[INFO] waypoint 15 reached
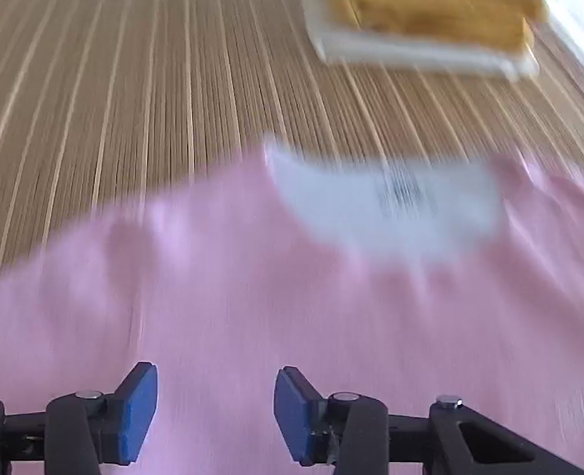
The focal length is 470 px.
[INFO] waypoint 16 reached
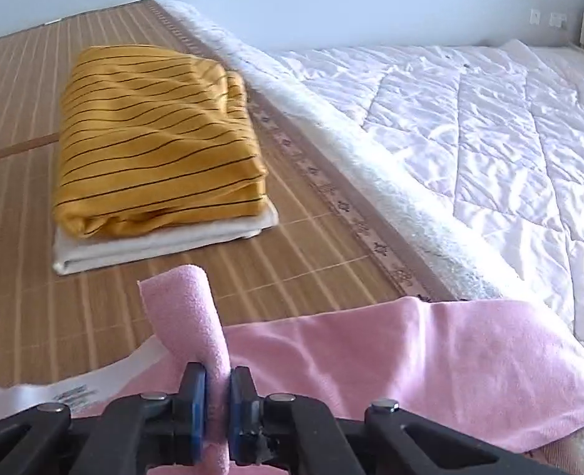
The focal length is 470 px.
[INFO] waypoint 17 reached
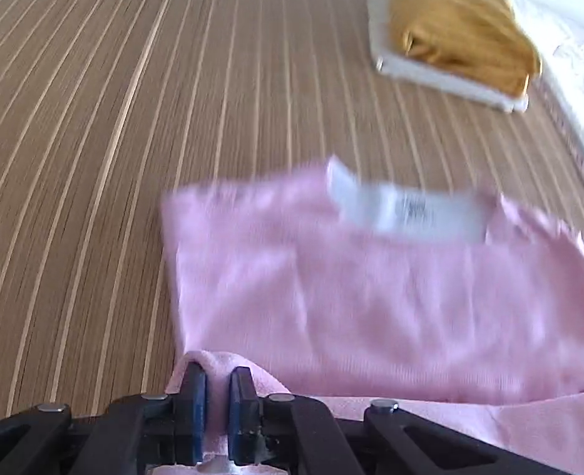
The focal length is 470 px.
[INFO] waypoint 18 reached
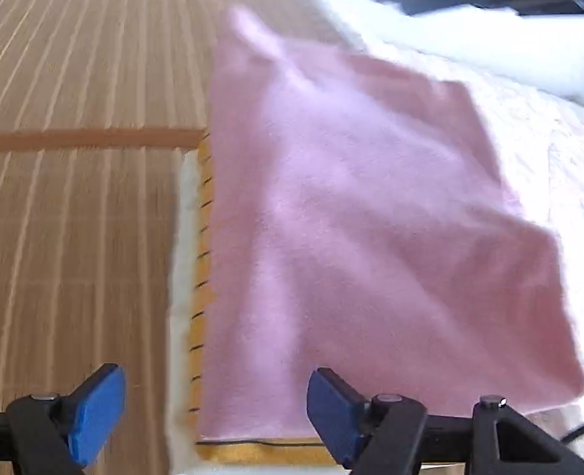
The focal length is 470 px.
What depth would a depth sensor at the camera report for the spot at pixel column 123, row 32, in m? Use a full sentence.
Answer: From the look of it, the spot at pixel column 123, row 32 is 0.479 m from the camera.
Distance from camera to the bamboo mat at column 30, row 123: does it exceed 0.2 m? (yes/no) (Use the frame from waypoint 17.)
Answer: Yes.
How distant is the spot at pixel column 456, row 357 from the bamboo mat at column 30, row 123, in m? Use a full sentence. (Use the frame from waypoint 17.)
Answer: The segment joining the bamboo mat at column 30, row 123 and the spot at pixel column 456, row 357 has a length of 0.398 m.
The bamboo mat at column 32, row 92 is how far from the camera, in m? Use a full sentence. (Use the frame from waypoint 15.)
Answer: The camera is separated from the bamboo mat at column 32, row 92 by 0.277 m.
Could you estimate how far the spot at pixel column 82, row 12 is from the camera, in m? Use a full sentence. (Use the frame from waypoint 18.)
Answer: Looking through the camera, the spot at pixel column 82, row 12 is about 0.502 m away.
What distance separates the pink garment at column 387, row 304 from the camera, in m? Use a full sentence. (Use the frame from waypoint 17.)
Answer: The camera sees the pink garment at column 387, row 304 at a depth of 0.323 m.
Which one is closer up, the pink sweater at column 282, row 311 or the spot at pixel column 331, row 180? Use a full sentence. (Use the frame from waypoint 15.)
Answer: Of the spot at pixel column 331, row 180 and the pink sweater at column 282, row 311, the one nearer the lens is the pink sweater at column 282, row 311.
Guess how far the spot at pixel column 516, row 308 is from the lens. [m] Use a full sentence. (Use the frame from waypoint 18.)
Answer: The spot at pixel column 516, row 308 appears at a camera distance of 0.205 m.
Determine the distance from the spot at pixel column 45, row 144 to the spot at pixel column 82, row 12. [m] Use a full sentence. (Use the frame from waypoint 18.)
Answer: Measured point to point, the spot at pixel column 45, row 144 and the spot at pixel column 82, row 12 are 0.287 m apart.
